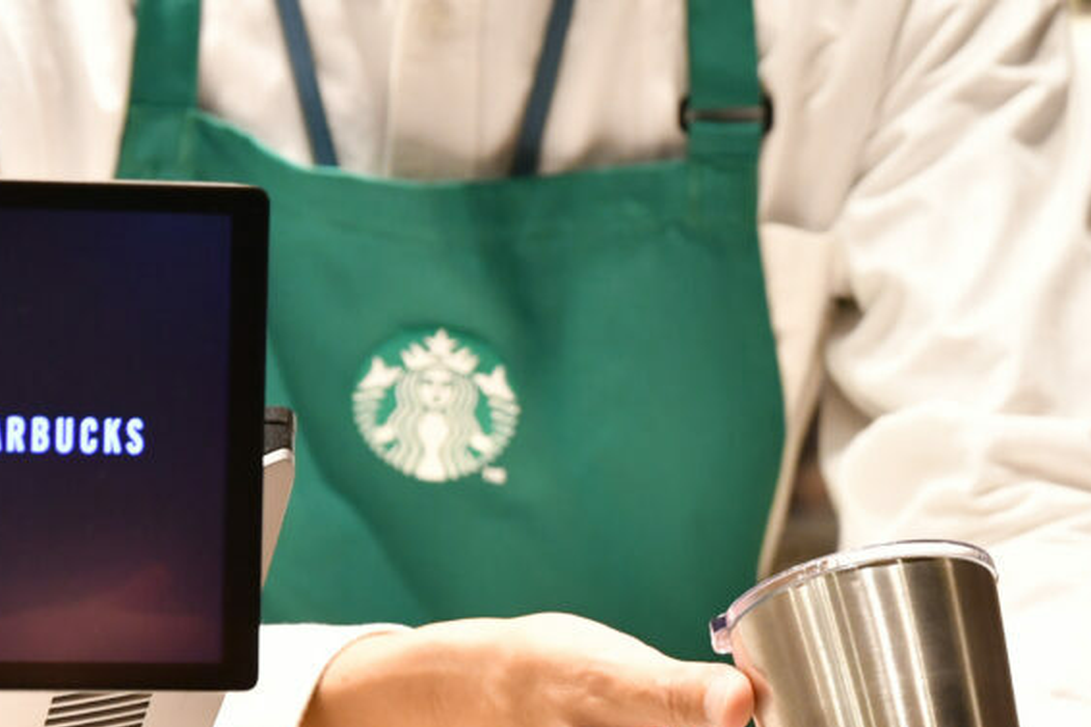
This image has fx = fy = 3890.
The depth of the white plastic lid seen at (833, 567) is 49 in.
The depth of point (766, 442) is 76 in.
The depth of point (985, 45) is 74 in.
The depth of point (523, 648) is 56 in.
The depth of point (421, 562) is 74 in.
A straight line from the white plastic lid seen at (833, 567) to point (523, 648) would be 9 in long.
